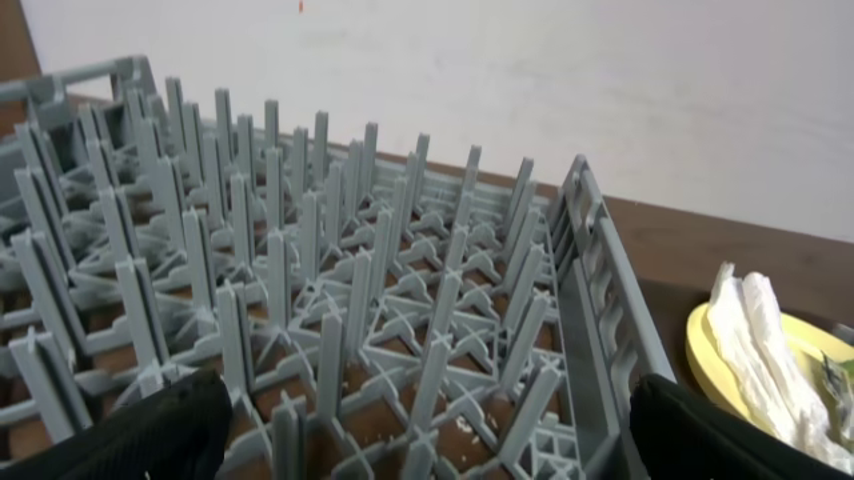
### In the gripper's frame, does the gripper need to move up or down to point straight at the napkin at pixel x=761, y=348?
Down.

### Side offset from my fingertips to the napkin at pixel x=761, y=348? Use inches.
Right 10.8 in.

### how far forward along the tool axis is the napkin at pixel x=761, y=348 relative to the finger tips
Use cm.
20.9 cm.

